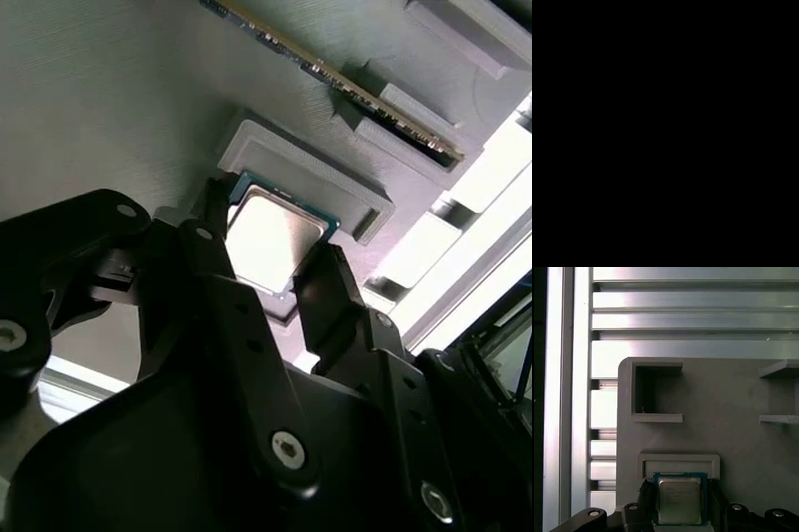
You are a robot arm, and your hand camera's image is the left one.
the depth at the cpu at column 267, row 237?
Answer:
around 14.8 centimeters
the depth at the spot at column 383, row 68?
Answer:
around 13.4 centimeters
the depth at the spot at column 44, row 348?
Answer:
around 6.6 centimeters
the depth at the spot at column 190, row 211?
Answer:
around 15.6 centimeters
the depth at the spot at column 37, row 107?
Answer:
around 13.4 centimeters
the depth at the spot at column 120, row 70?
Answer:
around 12.9 centimeters
